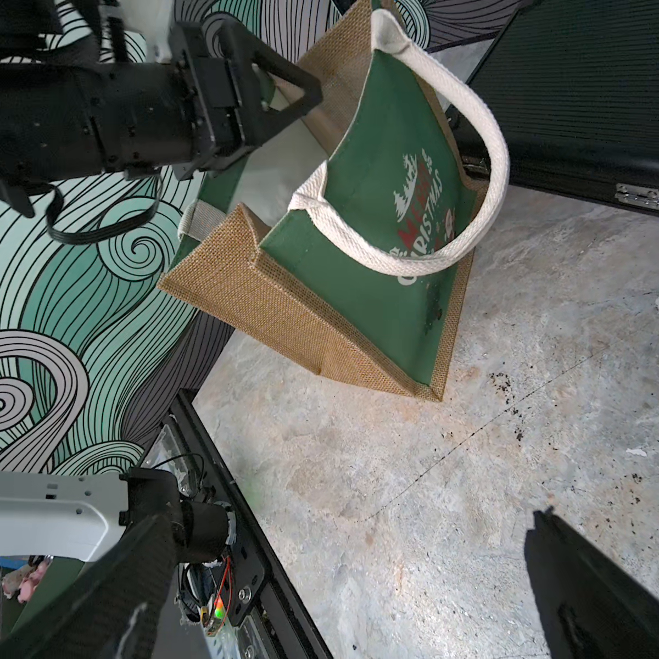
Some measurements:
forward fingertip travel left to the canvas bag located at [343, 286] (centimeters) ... 19.6
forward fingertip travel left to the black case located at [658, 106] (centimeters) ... 27.1
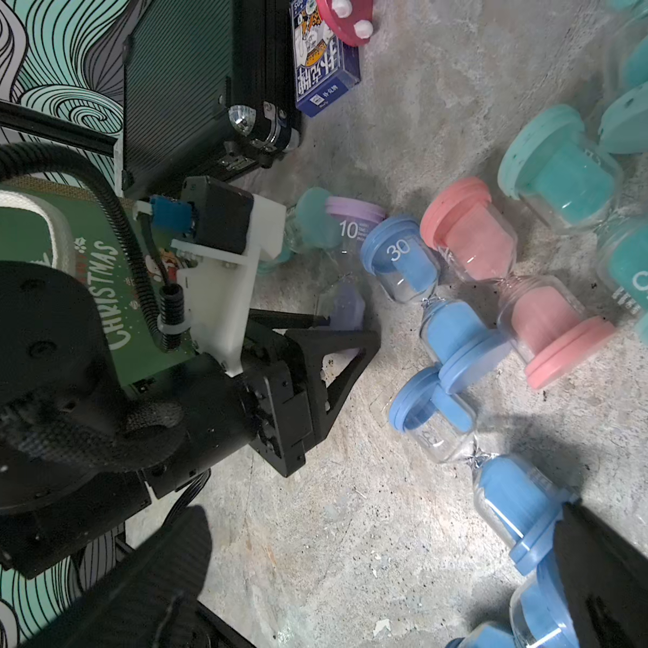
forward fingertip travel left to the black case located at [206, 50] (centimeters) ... 33.1
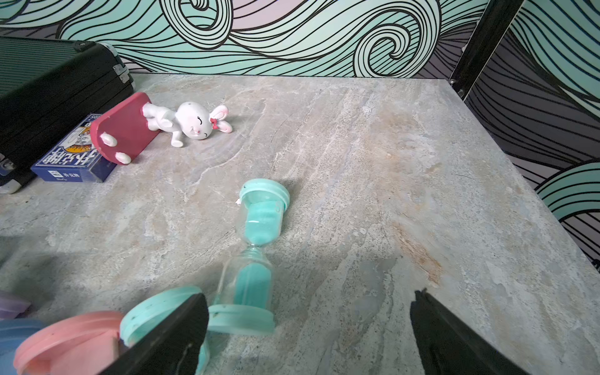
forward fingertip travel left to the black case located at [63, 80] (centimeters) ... 20.3
